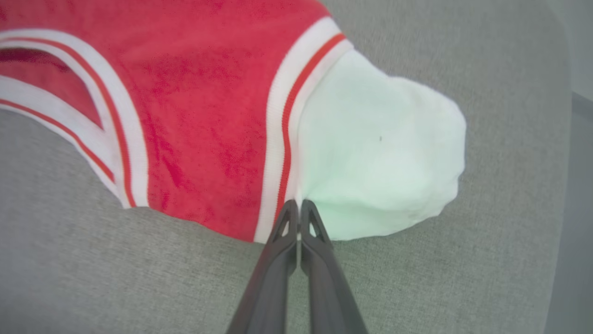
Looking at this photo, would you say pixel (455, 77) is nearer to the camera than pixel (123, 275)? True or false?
False
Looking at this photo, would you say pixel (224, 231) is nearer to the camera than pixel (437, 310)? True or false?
True
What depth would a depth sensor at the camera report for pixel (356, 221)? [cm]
12.7 cm
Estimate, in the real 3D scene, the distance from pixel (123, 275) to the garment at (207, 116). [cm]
11.4 cm
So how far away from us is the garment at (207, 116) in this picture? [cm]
12.6 cm
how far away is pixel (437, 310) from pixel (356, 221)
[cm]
8.9 cm
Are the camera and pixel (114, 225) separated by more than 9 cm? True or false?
True
